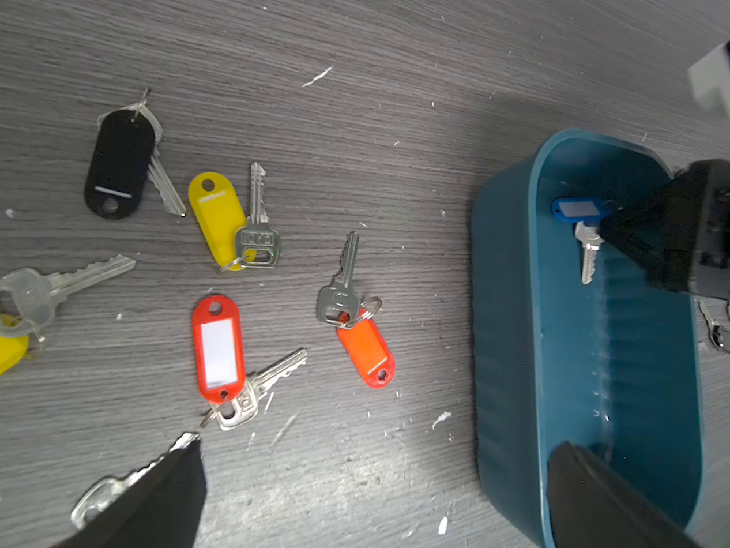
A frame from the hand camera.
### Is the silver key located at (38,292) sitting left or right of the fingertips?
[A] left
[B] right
A

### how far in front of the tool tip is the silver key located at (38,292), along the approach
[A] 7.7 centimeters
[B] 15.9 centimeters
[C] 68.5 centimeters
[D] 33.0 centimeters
A

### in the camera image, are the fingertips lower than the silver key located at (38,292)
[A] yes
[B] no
A

